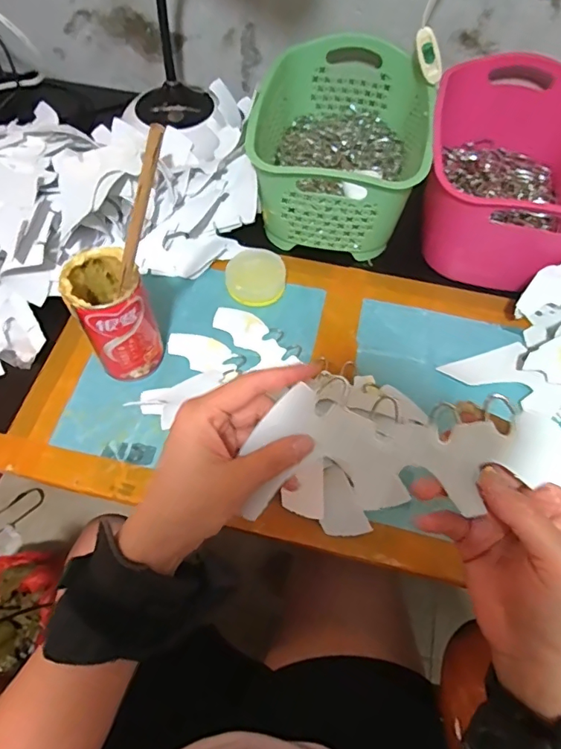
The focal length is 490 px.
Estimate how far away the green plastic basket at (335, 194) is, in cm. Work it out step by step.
Edge pixels: (356, 33), (356, 261)
Physical span ≈ 27.7 cm
Apparent span = 261 − 33 = 228 px
Depth = focal length × physical span / apparent span = 490 × 27.7 / 228 = 59.5 cm
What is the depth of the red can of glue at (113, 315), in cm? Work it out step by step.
Edge pixels: (79, 252), (152, 373)
Physical span ≈ 13.2 cm
Apparent span = √((152 − 79)² + (373 − 252)²) = 141 px
Depth = focal length × physical span / apparent span = 490 × 13.2 / 141 = 45.9 cm
